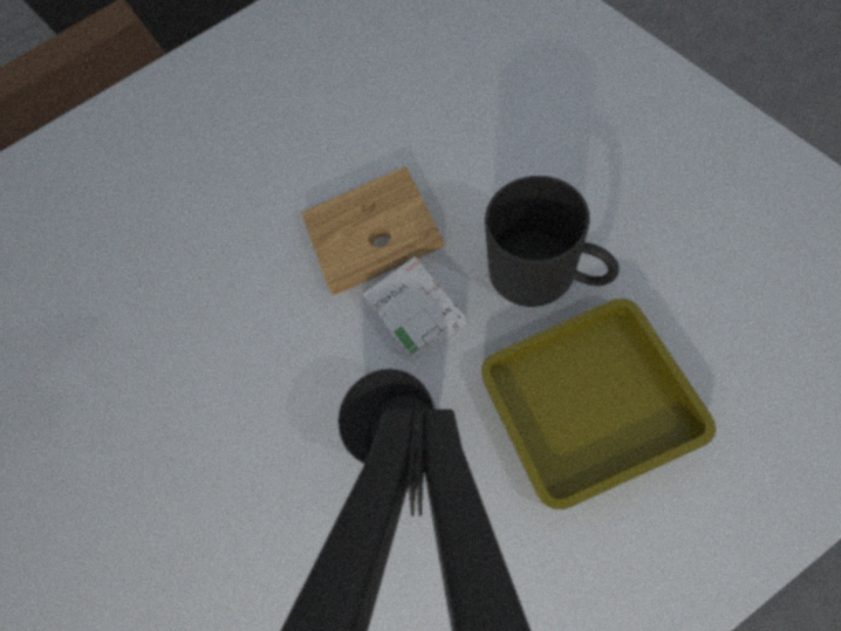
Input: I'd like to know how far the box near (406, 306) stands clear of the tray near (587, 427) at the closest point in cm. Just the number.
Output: 4.7
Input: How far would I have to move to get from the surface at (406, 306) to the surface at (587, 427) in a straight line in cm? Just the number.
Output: 20.4
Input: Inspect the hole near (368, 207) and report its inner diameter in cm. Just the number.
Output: 1.6
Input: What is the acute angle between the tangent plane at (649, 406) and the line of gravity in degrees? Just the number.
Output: 90
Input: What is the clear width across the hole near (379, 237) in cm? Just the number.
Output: 2.5
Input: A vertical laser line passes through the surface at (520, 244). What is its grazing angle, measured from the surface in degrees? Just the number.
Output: 90
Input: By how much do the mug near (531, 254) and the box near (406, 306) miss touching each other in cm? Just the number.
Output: 4.6
